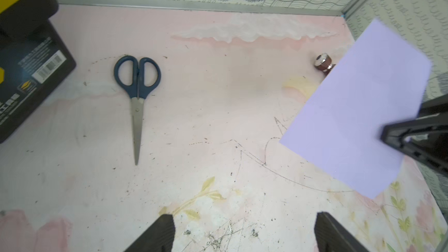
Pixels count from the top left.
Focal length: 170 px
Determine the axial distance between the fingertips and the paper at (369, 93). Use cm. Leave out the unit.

8.5

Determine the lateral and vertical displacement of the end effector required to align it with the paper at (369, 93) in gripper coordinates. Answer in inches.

right: 4.3, up: 1.6

